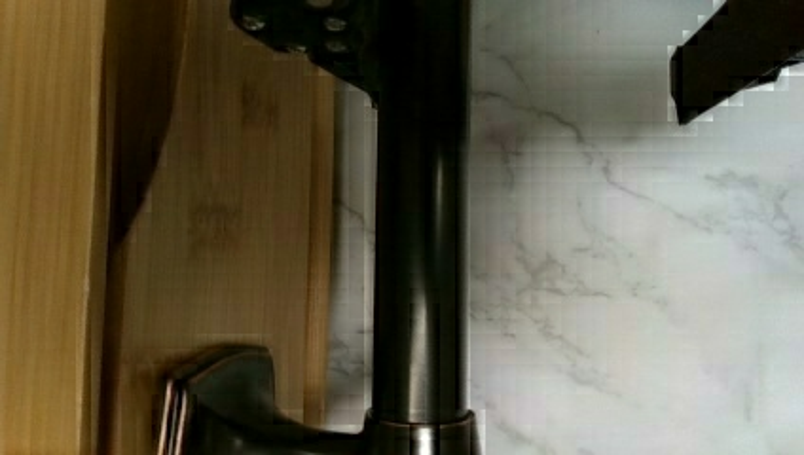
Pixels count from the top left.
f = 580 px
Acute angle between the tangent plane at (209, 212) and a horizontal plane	90 deg
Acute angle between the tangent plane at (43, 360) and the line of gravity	89 deg
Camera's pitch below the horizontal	79 deg
